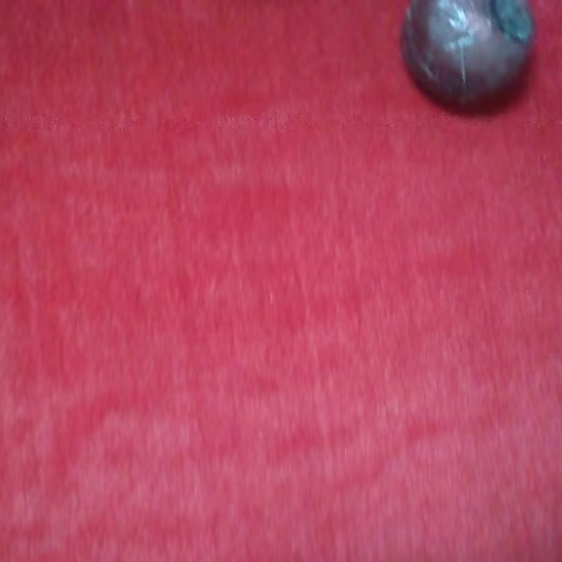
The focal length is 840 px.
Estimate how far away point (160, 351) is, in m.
0.39
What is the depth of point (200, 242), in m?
0.40
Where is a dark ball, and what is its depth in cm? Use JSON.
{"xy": [466, 49], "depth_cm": 37.3}
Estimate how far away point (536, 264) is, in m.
0.42
